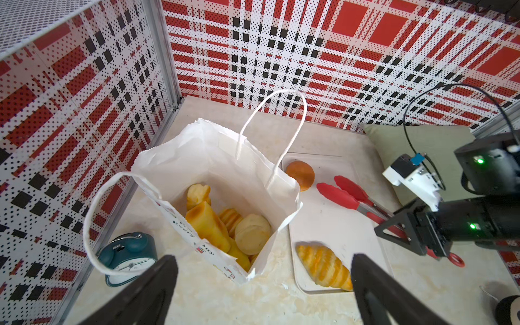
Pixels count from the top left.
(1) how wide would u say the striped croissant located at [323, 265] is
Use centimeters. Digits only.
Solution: 7.7
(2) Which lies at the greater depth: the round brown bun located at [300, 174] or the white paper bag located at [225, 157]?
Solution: round brown bun
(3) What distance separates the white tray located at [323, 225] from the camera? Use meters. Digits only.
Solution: 0.521
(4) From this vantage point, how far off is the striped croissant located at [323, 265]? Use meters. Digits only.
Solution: 0.416
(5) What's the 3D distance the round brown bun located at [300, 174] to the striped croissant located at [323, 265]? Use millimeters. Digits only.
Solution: 229
